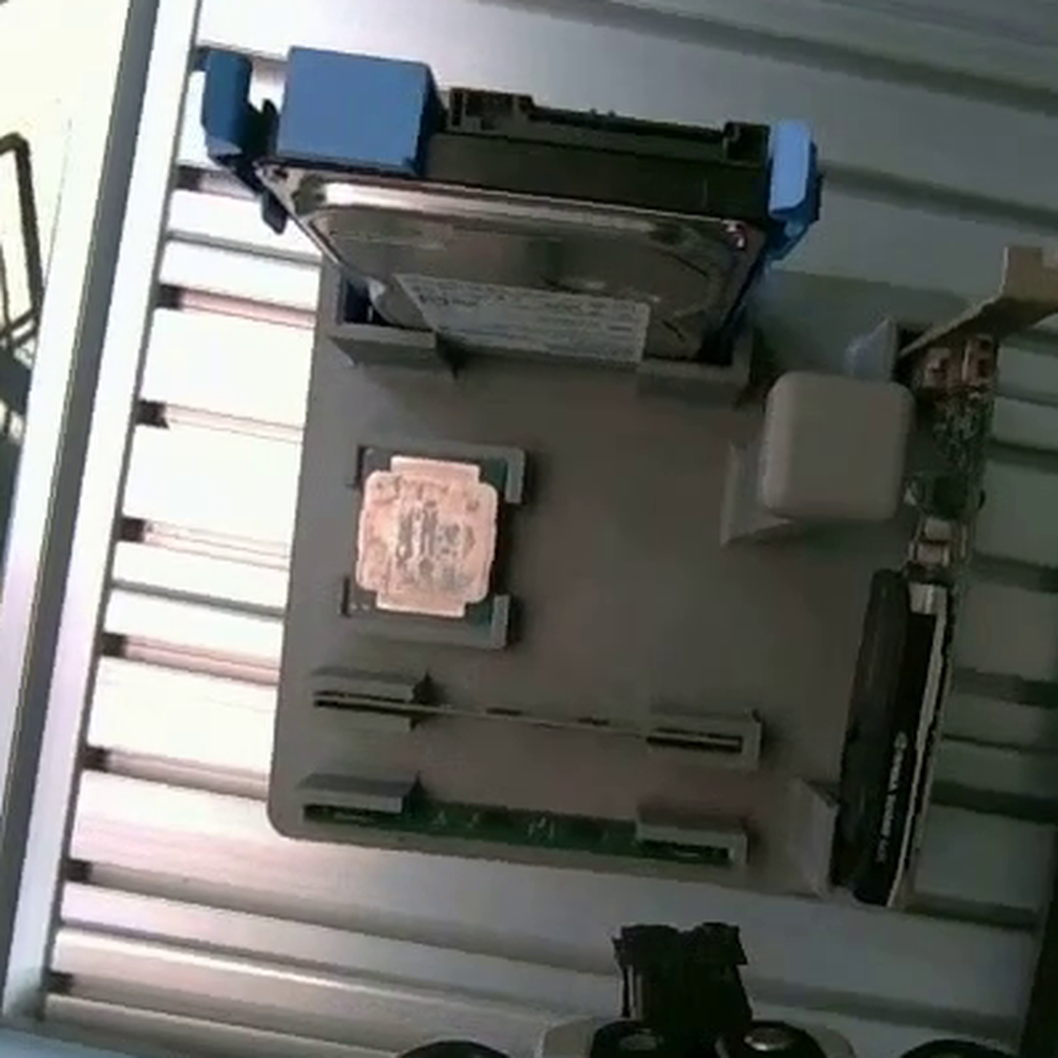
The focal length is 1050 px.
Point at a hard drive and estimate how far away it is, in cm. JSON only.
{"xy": [490, 219], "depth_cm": 20.6}
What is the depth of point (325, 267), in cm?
34.7
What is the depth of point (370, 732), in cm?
35.2
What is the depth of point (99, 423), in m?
0.353
